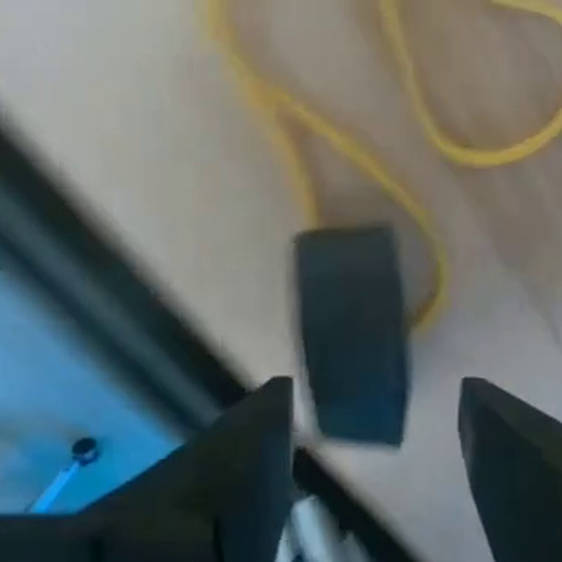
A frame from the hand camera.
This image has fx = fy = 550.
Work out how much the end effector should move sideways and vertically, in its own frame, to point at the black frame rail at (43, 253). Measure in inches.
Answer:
2.8 inches left and 0.9 inches up
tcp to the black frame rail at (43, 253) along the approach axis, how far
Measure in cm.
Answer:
Approximately 1.7 centimeters
